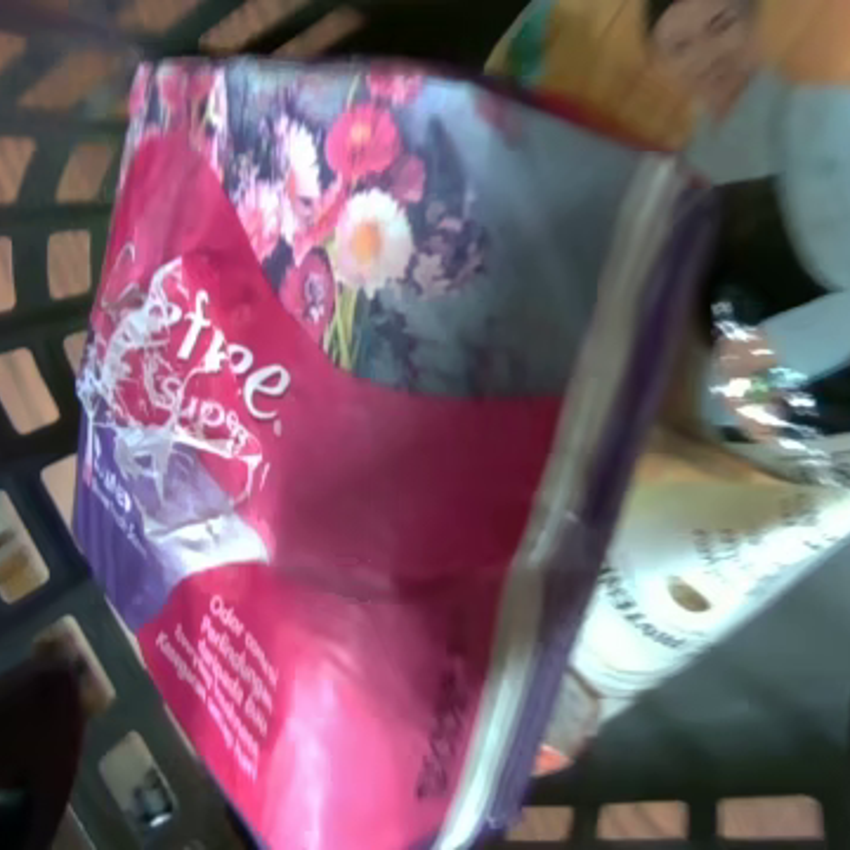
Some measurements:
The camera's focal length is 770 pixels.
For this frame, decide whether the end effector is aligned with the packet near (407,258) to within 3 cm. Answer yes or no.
no

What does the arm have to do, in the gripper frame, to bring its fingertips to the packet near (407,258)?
left 0.4 cm, up 4.9 cm, forward 2.4 cm

